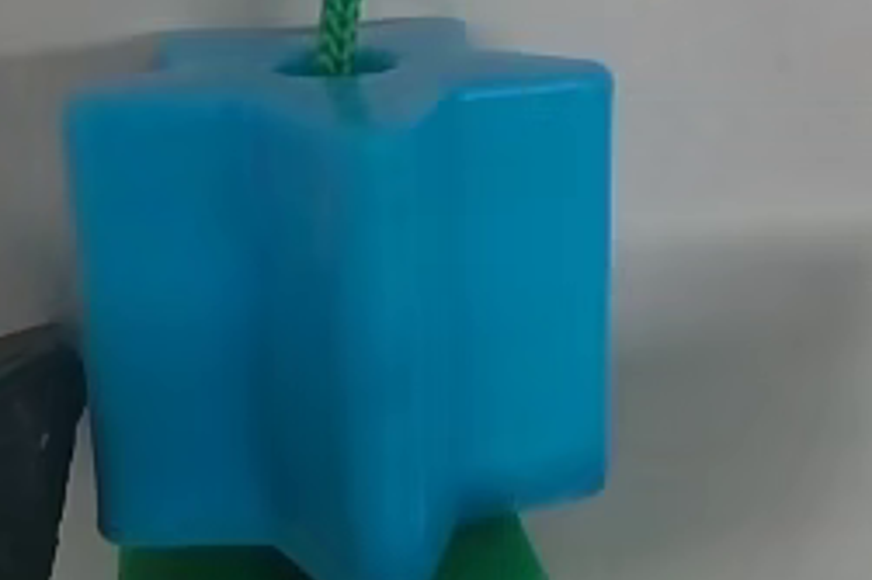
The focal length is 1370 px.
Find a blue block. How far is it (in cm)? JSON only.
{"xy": [345, 272], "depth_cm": 7.6}
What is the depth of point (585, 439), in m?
0.09
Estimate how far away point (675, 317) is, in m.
0.12
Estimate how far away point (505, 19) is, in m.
0.10
